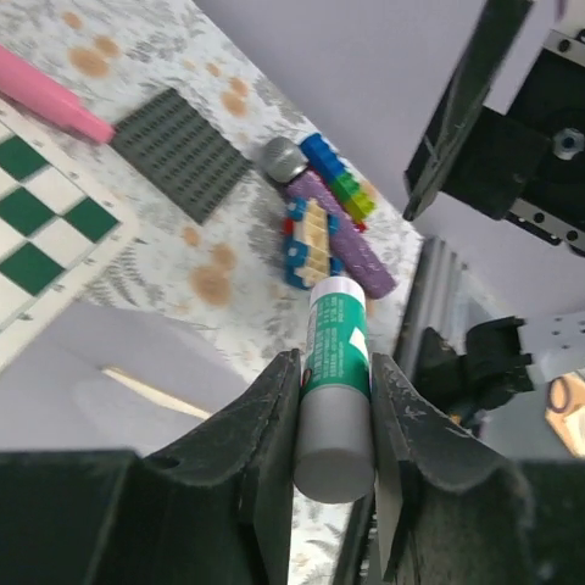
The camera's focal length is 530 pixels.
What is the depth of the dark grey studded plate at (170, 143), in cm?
53.4
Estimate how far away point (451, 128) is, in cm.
23.4
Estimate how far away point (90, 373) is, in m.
0.398
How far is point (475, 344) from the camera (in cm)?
59.9
